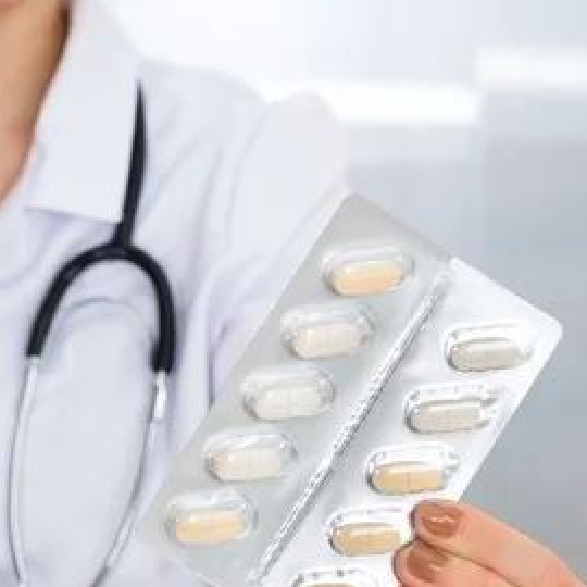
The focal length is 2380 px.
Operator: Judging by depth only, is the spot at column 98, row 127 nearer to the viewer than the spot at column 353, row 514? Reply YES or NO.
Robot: NO
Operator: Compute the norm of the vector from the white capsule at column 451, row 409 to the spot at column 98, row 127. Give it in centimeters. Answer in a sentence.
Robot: The distance separating the white capsule at column 451, row 409 and the spot at column 98, row 127 is roughly 31.1 cm.
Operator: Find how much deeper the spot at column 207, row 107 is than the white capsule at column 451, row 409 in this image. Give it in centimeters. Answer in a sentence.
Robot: Taking the white capsule at column 451, row 409 as the reference, the spot at column 207, row 107 is farther away by 28.0 cm.
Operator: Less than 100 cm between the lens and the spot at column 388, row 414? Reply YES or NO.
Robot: YES
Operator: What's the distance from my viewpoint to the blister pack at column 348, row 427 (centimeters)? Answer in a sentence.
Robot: The distance from the camera to the blister pack at column 348, row 427 is 65.9 cm.
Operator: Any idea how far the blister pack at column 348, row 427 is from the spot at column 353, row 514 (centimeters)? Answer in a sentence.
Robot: As the crow flies, the blister pack at column 348, row 427 to the spot at column 353, row 514 is 2.4 cm.
